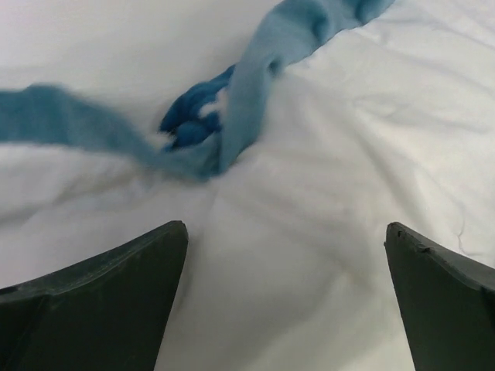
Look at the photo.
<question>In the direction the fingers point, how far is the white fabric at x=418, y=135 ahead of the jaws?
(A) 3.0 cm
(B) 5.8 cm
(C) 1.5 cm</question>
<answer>B</answer>
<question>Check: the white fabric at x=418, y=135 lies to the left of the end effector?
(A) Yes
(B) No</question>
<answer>B</answer>
